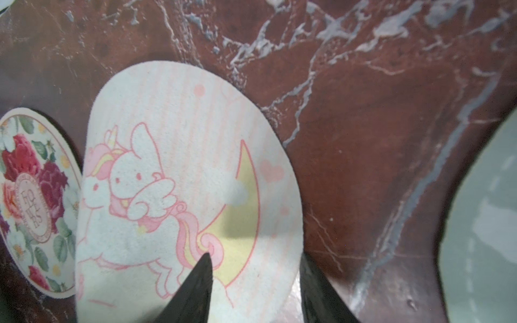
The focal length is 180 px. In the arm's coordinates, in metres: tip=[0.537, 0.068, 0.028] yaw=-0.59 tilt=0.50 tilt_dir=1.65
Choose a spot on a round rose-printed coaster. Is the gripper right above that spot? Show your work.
Round rose-printed coaster: pixel (40, 173)
Going straight down, the gripper lands at: (258, 254)
Gap right in the picture ≈ -0.215 m
Gap up in the picture ≈ 0.030 m
Picture right, in the arm's axes = (cos(yaw), sin(yaw)) = (cos(-0.59), sin(-0.59)) = (0.831, -0.556)
Picture up, in the arm's axes = (-sin(yaw), cos(yaw)) = (0.556, 0.831)
Move = gap right × picture right + gap up × picture up = -0.215 × (0.831, -0.556) + 0.030 × (0.556, 0.831) = (-0.162, 0.144) m
New position = tip + move = (0.537, 0.068) + (-0.162, 0.144) = (0.375, 0.212) m
Length of the move = √((-0.162)² + 0.144²) = 0.217 m
Lined up (within 0.02 m)? 0.217 ≥ 0.02, so no
